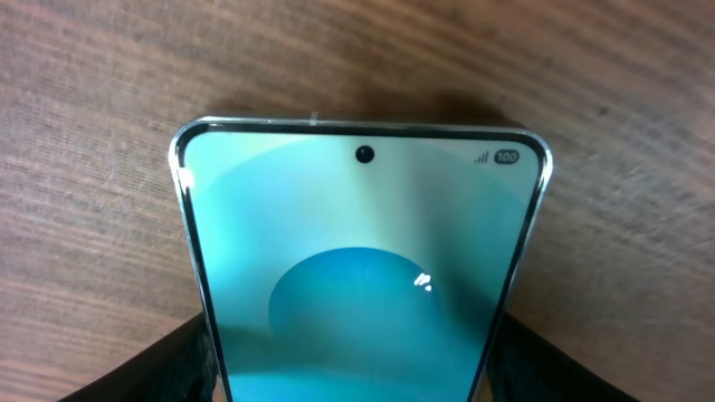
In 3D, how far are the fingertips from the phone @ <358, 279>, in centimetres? 2.4 centimetres
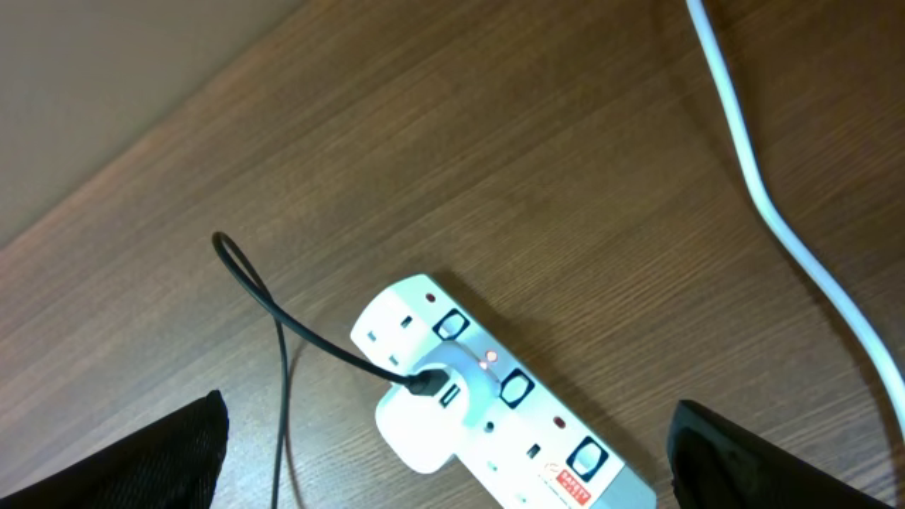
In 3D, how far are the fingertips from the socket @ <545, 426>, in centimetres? 18.4 centimetres
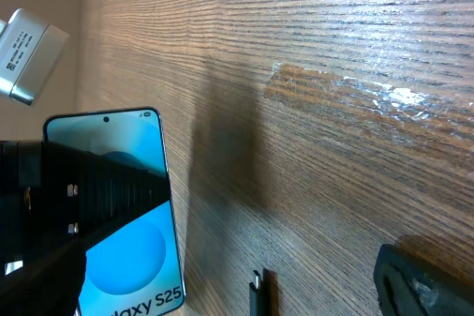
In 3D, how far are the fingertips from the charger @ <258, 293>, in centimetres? 6.1 centimetres
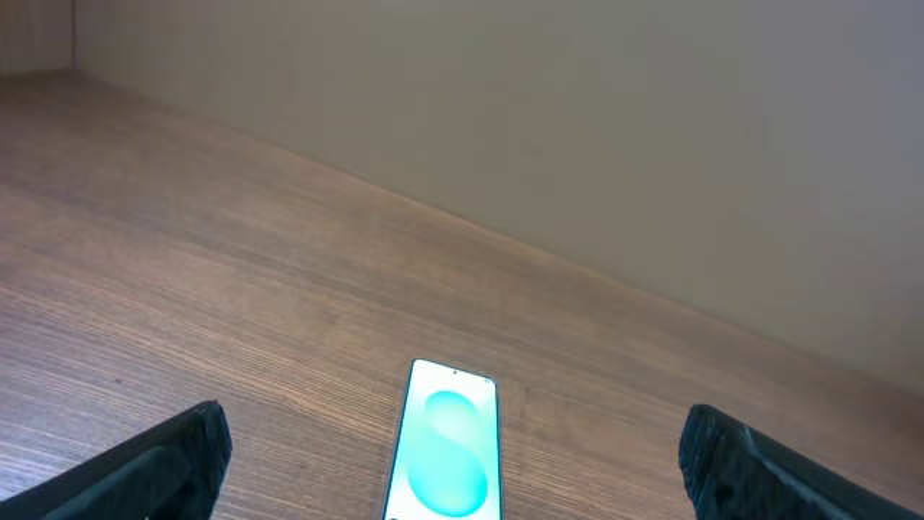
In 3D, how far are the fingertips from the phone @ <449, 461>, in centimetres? 22.2 centimetres
